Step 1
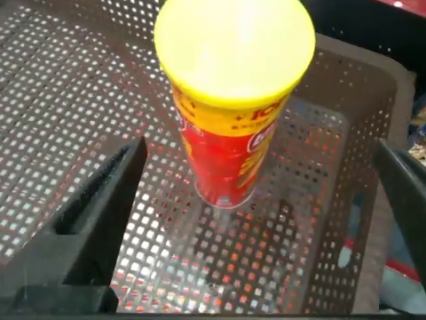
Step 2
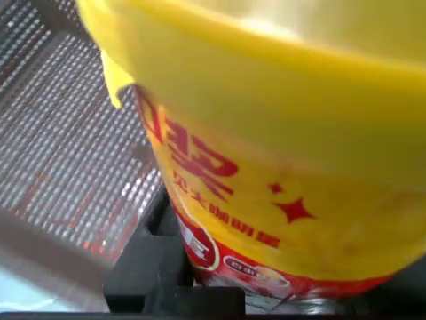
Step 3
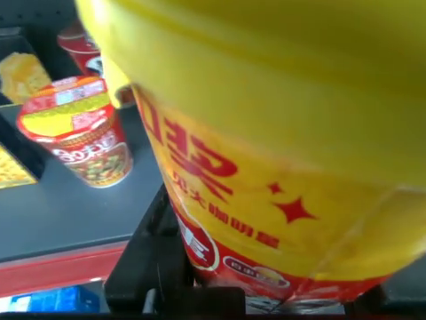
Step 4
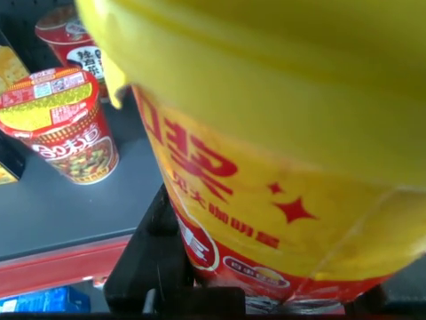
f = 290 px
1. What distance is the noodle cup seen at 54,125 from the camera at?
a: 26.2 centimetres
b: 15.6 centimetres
a
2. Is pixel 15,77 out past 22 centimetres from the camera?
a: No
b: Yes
b
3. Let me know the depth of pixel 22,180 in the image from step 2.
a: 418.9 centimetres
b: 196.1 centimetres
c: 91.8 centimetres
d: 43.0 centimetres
d
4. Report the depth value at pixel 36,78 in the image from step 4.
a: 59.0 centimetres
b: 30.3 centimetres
b
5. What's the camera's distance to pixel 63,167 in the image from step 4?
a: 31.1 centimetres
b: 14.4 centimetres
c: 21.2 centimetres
a
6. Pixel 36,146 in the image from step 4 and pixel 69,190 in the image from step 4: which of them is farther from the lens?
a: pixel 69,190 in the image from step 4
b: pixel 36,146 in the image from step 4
a
